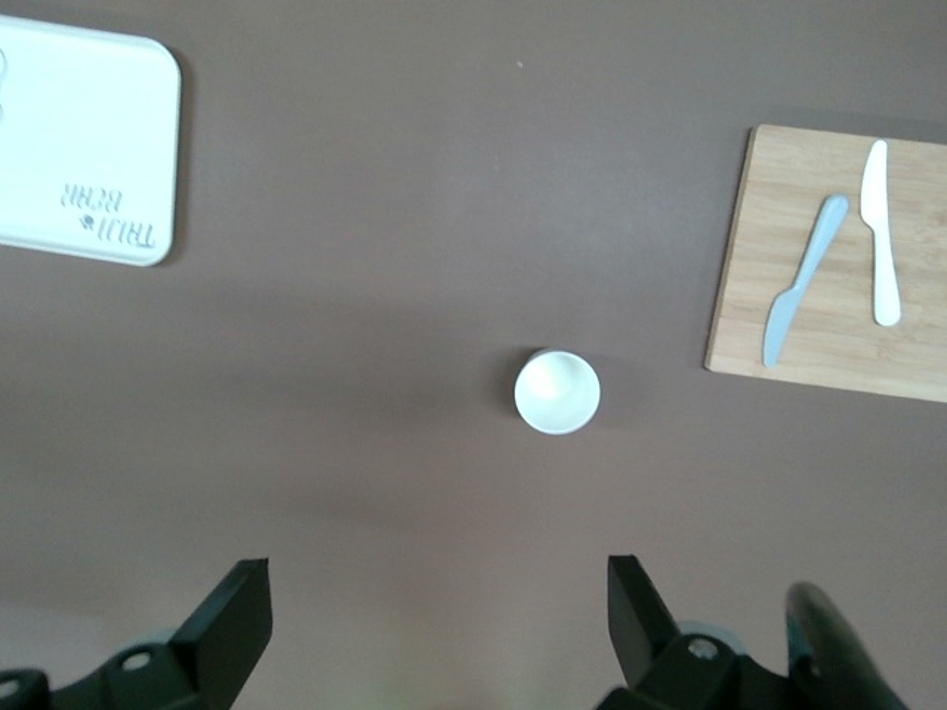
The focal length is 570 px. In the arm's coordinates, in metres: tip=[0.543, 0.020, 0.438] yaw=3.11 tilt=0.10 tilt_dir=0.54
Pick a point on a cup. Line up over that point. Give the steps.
Cup: pixel (557, 392)
Spot straight below the gripper: (498, 343)
Gap right in the picture ≈ 0.061 m
Gap up in the picture ≈ -0.049 m
Picture right, in the arm's axes = (cos(yaw), sin(yaw)) = (cos(3.11), sin(3.11)) = (-1.000, 0.032)
Picture up, in the arm's axes = (-sin(yaw), cos(yaw)) = (-0.032, -1.000)
Move = gap right * picture right + gap up * picture up = 0.061 * (-1.000, 0.032) + (-0.049) * (-0.032, -1.000) = (-0.059, 0.051) m
New position = tip + move = (0.543, 0.020) + (-0.059, 0.051) = (0.484, 0.071) m
Length of the move = sqrt((-0.059)^2 + 0.051^2) = 0.078 m
Lined up before the move (within 0.02 m)? 0.078 >= 0.02, so no
